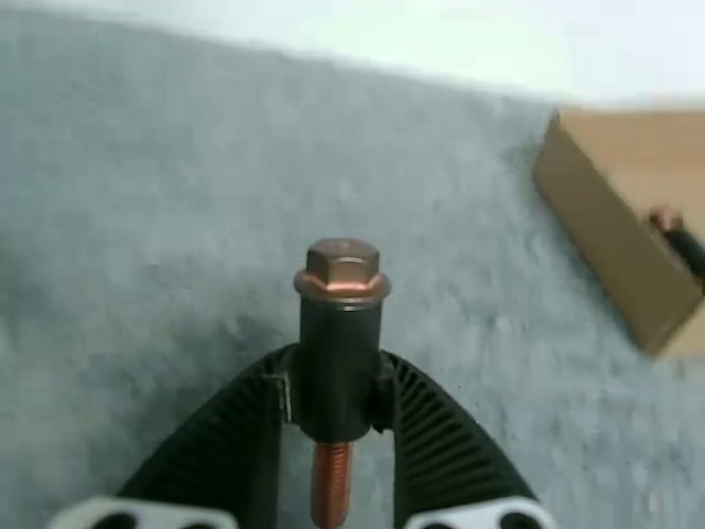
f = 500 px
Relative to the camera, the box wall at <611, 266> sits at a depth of 9.8 in.
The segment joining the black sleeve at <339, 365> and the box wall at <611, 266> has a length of 7.5 in.
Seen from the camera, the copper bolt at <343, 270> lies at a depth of 4.1 in.
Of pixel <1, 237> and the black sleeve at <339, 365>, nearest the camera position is the black sleeve at <339, 365>.
